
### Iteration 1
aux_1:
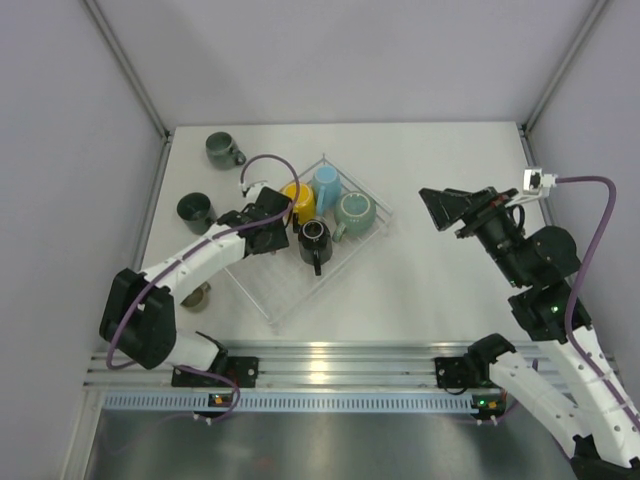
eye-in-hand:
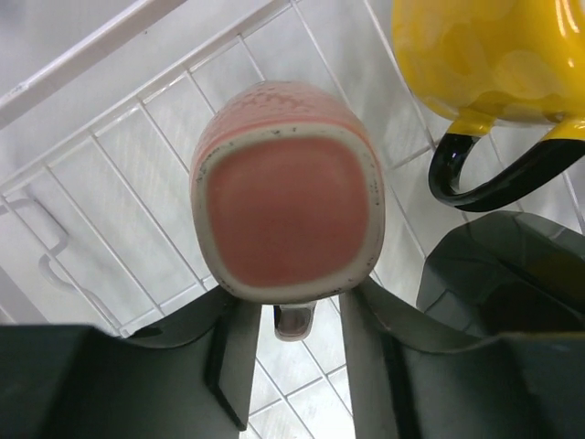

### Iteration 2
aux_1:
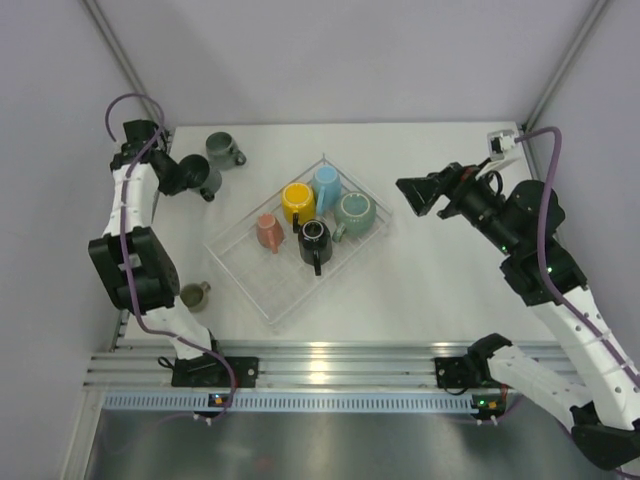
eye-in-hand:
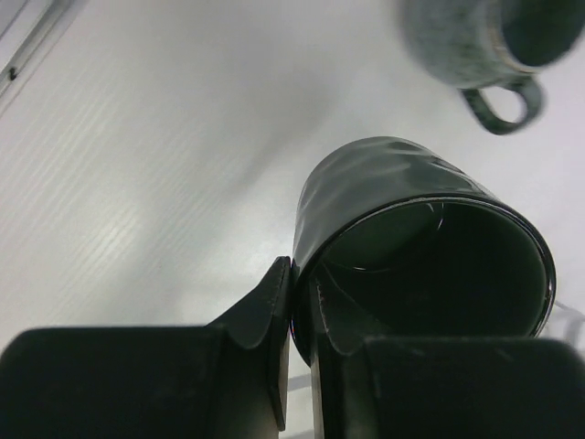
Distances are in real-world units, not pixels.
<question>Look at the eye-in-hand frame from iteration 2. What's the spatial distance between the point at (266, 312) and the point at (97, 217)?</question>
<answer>~0.210 m</answer>
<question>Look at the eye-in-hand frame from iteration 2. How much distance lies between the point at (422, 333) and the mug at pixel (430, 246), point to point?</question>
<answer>~0.046 m</answer>
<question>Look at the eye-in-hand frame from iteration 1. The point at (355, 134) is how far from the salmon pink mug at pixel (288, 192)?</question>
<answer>~0.020 m</answer>
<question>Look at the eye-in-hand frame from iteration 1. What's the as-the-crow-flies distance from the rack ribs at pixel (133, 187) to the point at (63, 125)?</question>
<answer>~0.049 m</answer>
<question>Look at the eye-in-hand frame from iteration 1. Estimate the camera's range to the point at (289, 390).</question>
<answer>~0.248 m</answer>
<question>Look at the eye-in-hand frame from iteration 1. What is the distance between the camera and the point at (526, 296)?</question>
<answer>~0.122 m</answer>
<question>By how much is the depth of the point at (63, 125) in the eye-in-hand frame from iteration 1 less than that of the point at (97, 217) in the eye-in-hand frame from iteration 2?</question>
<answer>0.054 m</answer>
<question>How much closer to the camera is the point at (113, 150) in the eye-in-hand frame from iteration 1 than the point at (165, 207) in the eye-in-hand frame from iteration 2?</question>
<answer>0.060 m</answer>
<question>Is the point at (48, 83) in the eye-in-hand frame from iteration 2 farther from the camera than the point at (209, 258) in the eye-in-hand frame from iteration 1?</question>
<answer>Yes</answer>
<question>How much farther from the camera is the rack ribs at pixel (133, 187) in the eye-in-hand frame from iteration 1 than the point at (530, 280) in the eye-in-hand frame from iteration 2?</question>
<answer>0.087 m</answer>
